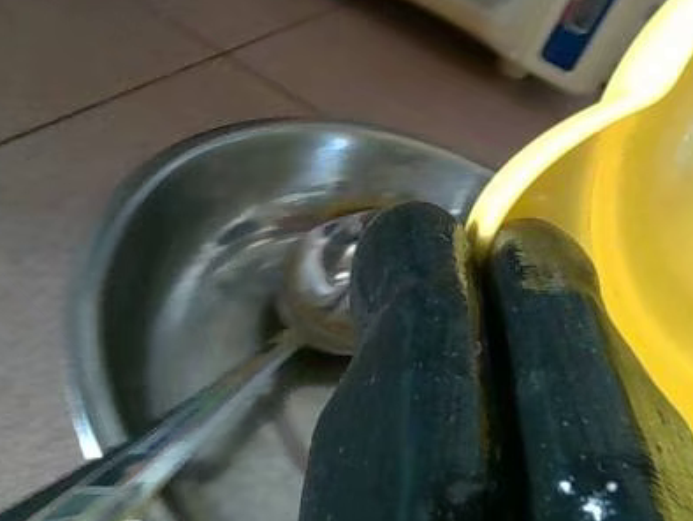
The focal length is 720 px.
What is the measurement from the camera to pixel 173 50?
10.79 inches

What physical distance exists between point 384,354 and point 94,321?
3.85 inches

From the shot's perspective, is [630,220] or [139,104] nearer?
[630,220]

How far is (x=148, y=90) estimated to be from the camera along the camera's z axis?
0.250 meters

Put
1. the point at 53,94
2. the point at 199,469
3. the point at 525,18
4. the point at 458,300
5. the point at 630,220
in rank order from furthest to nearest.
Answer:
the point at 525,18 → the point at 53,94 → the point at 199,469 → the point at 630,220 → the point at 458,300

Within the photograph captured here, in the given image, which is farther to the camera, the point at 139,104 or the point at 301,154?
the point at 139,104

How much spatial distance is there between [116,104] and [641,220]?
0.576 feet

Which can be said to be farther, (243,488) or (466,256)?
(243,488)

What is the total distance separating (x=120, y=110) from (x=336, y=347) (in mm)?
113

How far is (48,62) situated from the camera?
24.1 centimetres

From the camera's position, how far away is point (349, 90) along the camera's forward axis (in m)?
0.298

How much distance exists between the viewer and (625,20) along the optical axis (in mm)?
308

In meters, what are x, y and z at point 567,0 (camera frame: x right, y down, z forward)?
(0.101, -0.119, 0.307)

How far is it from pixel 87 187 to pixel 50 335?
0.053 metres

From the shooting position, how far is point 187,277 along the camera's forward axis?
17.6 centimetres

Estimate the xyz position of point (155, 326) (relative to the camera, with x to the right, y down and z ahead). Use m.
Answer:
(-0.042, 0.014, 0.164)

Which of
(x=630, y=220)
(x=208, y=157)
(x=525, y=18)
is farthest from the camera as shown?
(x=525, y=18)

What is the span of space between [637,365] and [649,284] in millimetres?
77

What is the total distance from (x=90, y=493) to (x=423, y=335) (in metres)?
0.070

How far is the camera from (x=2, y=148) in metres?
0.207

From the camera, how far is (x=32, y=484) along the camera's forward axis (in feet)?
0.476

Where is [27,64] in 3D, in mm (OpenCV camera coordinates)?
(-102, -64, 237)

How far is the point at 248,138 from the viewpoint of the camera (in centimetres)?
19.3
